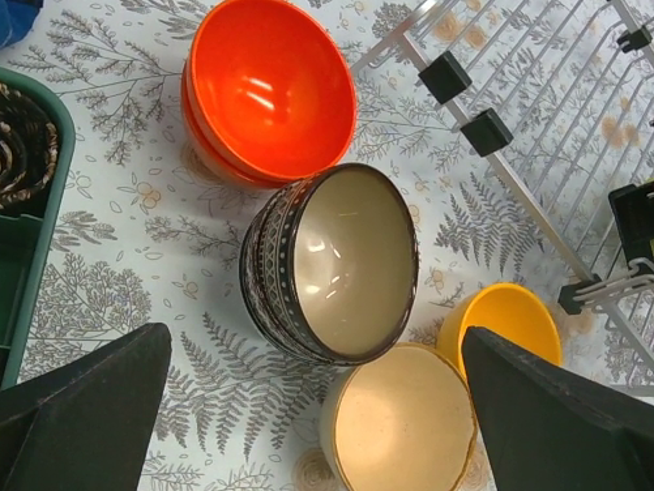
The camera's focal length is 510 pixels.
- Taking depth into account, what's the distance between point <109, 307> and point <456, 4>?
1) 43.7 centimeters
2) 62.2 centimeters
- 1) 43.7 centimeters
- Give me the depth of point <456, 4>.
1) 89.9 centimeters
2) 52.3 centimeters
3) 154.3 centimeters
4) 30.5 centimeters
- 2) 52.3 centimeters
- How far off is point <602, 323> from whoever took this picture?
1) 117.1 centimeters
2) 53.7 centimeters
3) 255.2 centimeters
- 2) 53.7 centimeters
